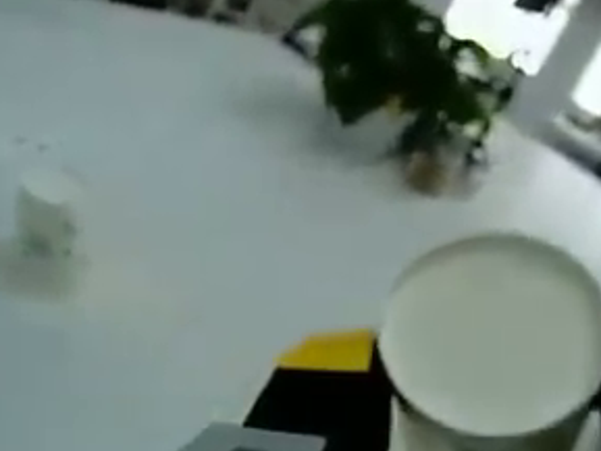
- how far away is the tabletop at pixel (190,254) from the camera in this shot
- about 42.6 centimeters
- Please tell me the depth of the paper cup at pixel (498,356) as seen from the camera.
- about 8.2 centimeters
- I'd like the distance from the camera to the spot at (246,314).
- about 39.1 centimeters
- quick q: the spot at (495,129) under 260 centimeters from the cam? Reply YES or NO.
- YES
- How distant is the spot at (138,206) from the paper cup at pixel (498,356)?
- about 42.3 centimeters
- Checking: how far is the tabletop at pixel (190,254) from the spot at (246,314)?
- about 8.3 centimeters
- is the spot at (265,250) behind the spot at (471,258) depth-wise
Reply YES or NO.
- YES
